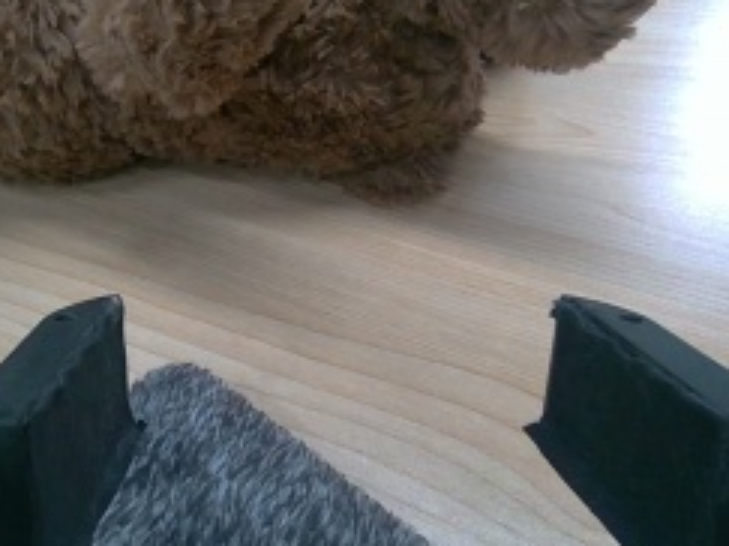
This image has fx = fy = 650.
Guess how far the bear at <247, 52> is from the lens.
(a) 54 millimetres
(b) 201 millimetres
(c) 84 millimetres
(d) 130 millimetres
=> b
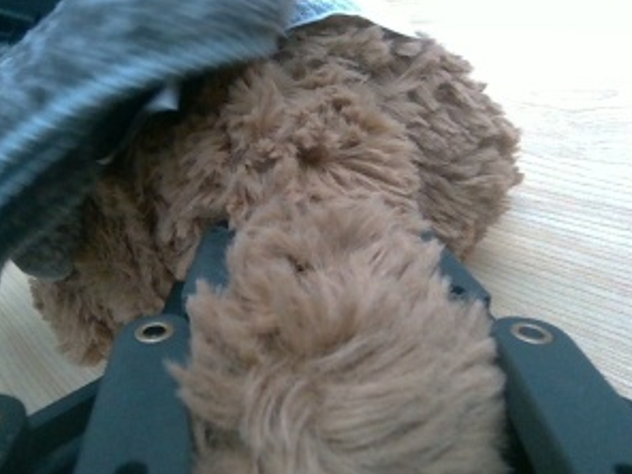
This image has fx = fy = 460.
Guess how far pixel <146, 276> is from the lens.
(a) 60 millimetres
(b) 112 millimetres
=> b
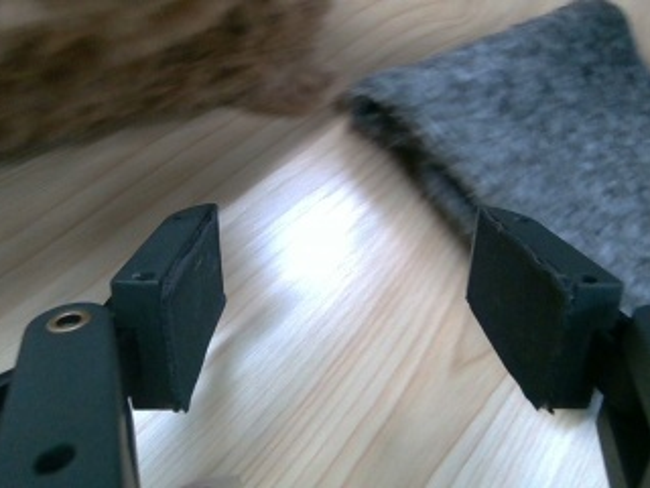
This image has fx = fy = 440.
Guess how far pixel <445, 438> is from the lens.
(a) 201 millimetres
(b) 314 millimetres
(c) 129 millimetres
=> c
